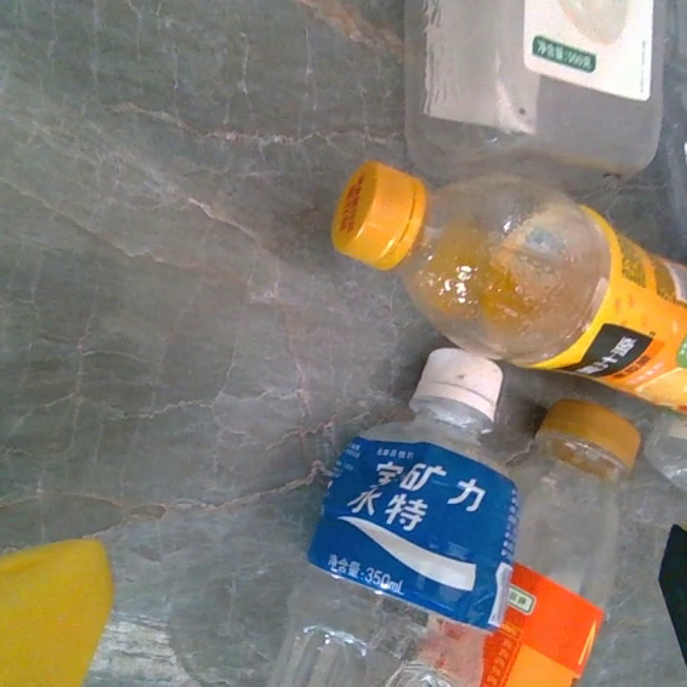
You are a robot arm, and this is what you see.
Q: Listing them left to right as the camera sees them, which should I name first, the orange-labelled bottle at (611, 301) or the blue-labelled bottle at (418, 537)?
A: The blue-labelled bottle.
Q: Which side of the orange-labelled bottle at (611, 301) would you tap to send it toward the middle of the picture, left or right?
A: Right.
